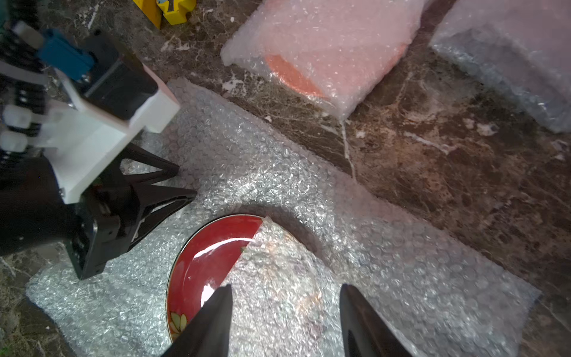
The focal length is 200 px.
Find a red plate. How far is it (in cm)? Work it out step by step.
Location: (207, 258)
Endpoints: (166, 315), (238, 214)
Size in the image = sqrt((238 - 166)^2 + (315 - 214)^2) = 124 px
Physical size: about 11.7 cm
Distance = focal length * physical size / size in the image = 200 * 11.7 / 124 = 18.9 cm
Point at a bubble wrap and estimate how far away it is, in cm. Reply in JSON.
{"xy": [455, 305], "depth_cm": 17.2}
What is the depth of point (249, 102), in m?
0.234
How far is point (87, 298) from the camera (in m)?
0.243
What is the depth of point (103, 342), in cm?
23.2
